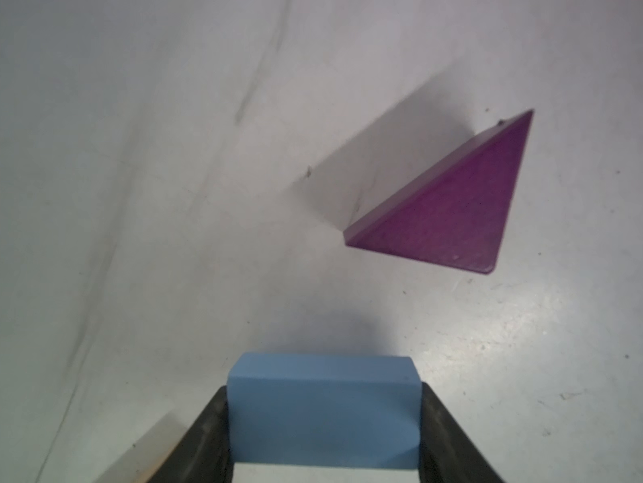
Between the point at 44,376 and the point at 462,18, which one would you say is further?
the point at 44,376

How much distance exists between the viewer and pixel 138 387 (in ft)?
0.36

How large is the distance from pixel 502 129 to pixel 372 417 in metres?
0.08

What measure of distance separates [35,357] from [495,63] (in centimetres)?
19.8

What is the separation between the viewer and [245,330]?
10.5 cm

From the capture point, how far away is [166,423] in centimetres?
11.1

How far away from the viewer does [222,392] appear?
0.09 metres

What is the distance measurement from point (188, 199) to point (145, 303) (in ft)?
0.14

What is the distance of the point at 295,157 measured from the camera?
0.310ft

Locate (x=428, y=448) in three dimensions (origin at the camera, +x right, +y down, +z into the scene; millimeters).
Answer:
(31, 56, 79)

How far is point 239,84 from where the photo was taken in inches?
3.59

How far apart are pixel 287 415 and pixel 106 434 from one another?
9.1cm

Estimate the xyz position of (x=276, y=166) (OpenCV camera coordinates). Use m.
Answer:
(-0.016, -0.025, 0.095)

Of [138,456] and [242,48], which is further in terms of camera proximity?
[138,456]

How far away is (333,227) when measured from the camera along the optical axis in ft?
0.32

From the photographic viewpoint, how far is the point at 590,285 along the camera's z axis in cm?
10.1

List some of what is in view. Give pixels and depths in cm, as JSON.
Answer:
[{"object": "wedge", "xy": [450, 208], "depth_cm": 6.9}, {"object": "blue brick", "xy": [322, 422], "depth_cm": 7.8}]
